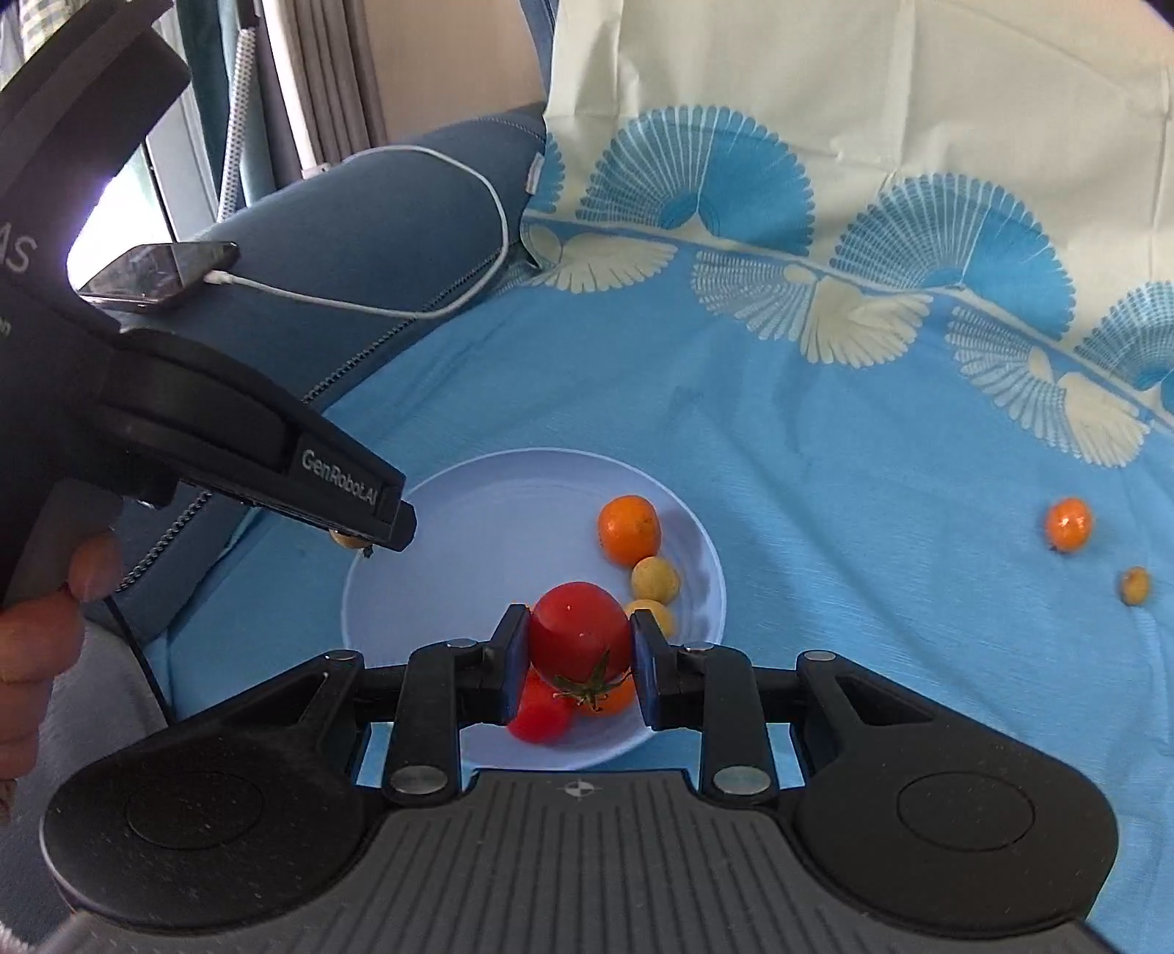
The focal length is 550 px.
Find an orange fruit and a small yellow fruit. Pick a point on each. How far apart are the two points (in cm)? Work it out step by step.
Orange fruit: pixel (629, 525), depth ~ 28.2 cm
Small yellow fruit: pixel (654, 577), depth ~ 27.3 cm
Offset across the image ~ 2.9 cm
Depth offset = 28.2 - 27.3 = 0.9 cm
Total distance = sqrt(offset across the image**2 + depth offset**2) = sqrt(2.9**2 + 0.9**2) = 3.0 cm
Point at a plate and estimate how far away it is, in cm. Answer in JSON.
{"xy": [507, 525], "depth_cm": 31.5}
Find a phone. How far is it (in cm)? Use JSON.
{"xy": [148, 279], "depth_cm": 26.7}
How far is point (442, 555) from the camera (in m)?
0.300
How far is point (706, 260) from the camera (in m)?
0.540
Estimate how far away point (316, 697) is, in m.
0.074
